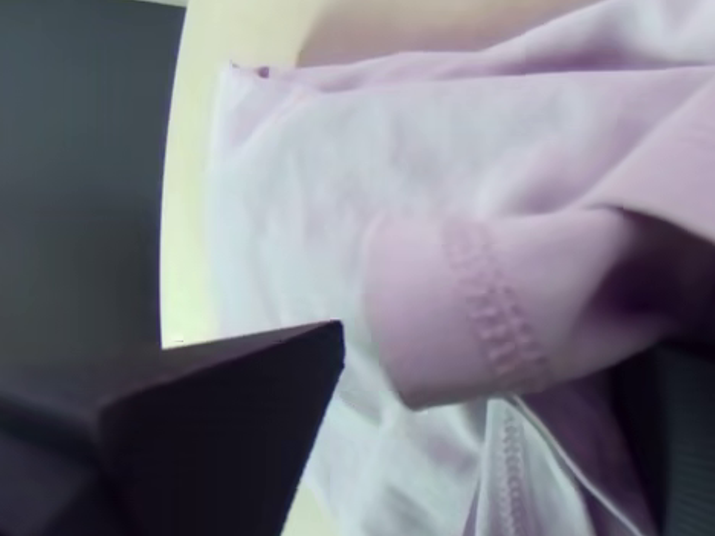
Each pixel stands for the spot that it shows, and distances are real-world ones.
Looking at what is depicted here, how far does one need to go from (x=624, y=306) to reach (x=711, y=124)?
32 millimetres

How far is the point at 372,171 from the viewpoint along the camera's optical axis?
128mm

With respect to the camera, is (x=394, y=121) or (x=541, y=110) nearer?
(x=541, y=110)

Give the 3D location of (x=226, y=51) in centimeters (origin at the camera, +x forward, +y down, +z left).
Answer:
(40.0, -17.3, 11.5)

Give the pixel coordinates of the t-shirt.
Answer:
(326, 190)

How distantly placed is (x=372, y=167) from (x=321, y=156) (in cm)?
2.1

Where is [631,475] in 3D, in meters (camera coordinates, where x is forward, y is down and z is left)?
(0.091, 0.045, -0.053)

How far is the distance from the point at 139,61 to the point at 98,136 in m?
0.242

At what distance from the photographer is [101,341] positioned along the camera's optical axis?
4.709 ft

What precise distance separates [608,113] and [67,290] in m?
1.585

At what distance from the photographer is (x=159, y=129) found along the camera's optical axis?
1420 millimetres

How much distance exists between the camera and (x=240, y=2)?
1.228 ft

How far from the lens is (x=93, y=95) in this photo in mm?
1319

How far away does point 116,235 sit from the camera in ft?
4.661

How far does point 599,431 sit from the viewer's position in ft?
0.308

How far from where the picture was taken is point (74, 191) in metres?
1.347

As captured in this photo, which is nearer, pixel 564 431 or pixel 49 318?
pixel 564 431

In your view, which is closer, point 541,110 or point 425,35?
point 541,110
